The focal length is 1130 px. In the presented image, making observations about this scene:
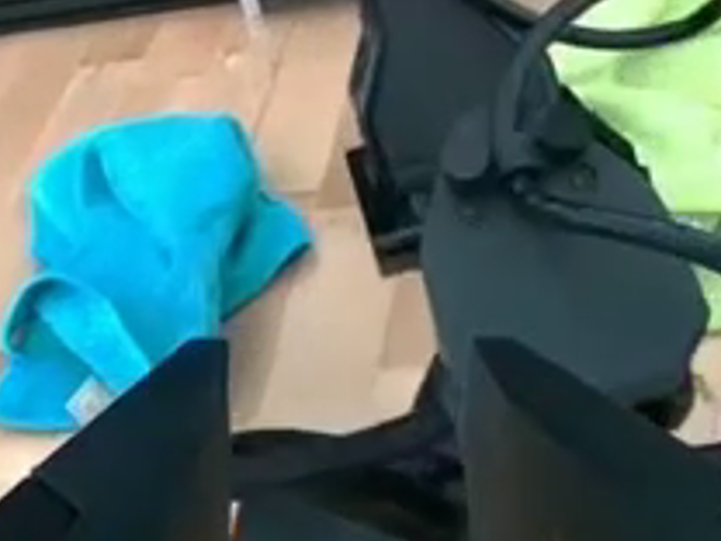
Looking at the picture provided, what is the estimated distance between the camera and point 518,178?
0.881 ft

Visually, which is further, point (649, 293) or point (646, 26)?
point (646, 26)

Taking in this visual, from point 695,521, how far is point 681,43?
19.64 inches

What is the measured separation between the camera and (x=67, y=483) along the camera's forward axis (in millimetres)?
75

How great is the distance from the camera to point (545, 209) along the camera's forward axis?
26.5 cm

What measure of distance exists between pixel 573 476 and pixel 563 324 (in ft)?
0.59

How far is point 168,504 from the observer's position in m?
0.07

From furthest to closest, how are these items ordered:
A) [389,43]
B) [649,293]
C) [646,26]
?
[646,26], [389,43], [649,293]

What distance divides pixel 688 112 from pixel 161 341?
0.24 m

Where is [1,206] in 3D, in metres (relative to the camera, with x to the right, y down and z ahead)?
(-0.203, -0.036, 0.616)

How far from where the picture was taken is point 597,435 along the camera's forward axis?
8.7cm

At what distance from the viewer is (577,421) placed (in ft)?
0.29

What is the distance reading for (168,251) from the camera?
1.579 ft

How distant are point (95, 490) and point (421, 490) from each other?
0.769 feet

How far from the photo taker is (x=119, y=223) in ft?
1.66

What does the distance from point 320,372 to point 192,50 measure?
0.30 metres

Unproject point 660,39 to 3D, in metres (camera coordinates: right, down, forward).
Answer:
(0.134, -0.105, 0.520)

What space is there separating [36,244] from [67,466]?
1.676 feet

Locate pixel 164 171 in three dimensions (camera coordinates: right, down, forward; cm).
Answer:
(-9.1, -4.6, 51.2)

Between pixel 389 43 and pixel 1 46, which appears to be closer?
pixel 389 43

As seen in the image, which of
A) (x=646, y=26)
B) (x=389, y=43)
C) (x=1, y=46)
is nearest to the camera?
(x=389, y=43)

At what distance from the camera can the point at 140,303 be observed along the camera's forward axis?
0.47 metres

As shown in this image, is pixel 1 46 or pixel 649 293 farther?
pixel 1 46
